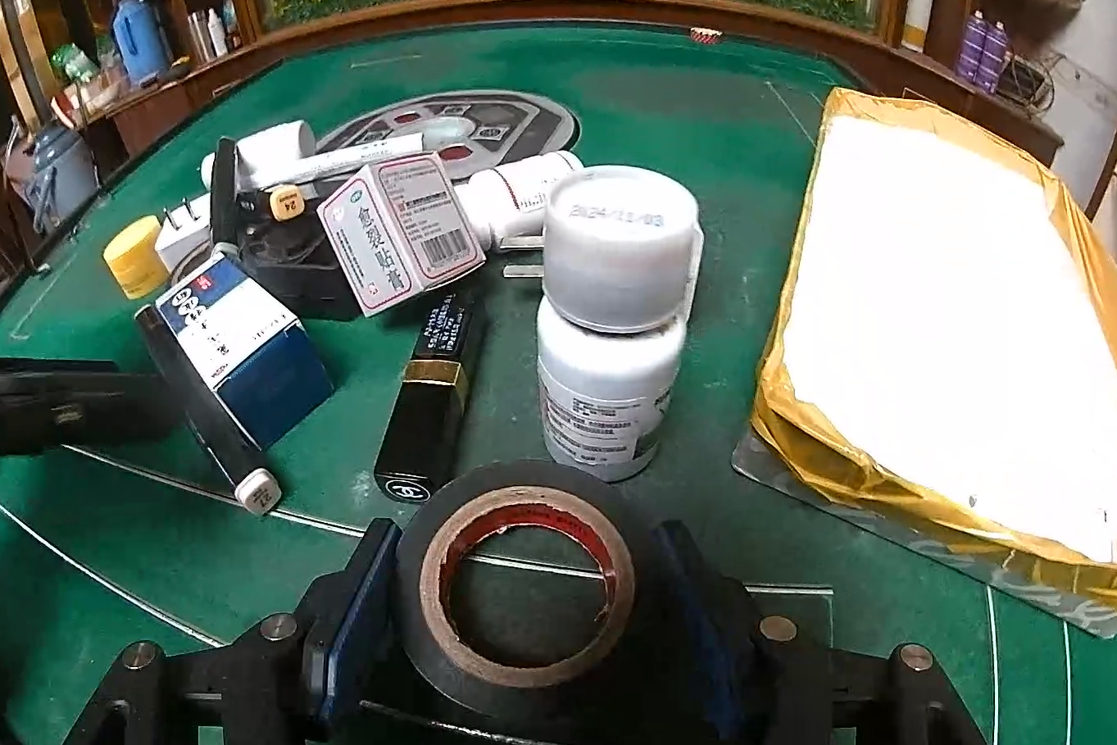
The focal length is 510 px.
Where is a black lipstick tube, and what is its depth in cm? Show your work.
Pixel: (429, 398)
Edges: (401, 381), (467, 401)
Apparent size = sqrt((467 - 401)^2 + (401 - 381)^2) = 69 px
Actual size ≈ 2.1 cm
Depth = focal length * actual size / apparent size = 510 * 2.1 / 69 = 15.5 cm
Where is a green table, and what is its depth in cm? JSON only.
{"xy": [120, 529], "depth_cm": 13.8}
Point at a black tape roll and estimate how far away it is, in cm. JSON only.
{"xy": [522, 529], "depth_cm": 12.5}
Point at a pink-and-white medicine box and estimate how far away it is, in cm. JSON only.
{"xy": [400, 234], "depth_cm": 14.8}
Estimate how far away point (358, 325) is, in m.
0.186
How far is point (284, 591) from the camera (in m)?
0.125
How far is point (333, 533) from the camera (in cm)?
13.6
